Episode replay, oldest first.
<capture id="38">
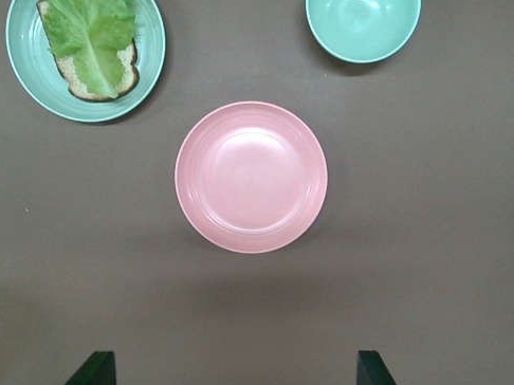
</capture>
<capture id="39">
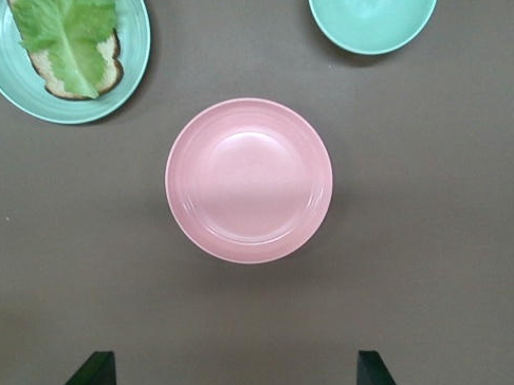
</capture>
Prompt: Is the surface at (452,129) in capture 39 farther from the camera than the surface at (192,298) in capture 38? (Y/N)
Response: N

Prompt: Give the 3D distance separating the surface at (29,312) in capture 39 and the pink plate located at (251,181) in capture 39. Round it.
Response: 0.35 metres

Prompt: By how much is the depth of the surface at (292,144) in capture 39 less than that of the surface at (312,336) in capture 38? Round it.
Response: 0.08 metres

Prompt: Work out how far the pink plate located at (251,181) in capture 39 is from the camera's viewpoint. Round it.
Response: 0.51 metres

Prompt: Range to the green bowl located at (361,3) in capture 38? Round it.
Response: 0.53 metres

